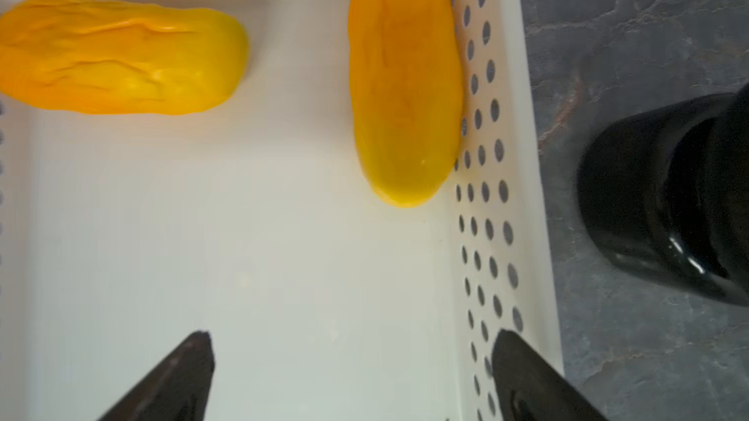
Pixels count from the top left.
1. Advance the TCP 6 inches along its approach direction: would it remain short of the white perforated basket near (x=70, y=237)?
No.
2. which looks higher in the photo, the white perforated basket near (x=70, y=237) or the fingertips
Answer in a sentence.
In the photo, the white perforated basket near (x=70, y=237) appears higher than the fingertips.
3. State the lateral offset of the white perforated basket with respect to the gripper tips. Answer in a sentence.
Seen from the wrist camera, the white perforated basket is offset from the fingertips by 6 inches to the left.
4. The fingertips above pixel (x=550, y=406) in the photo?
Yes.
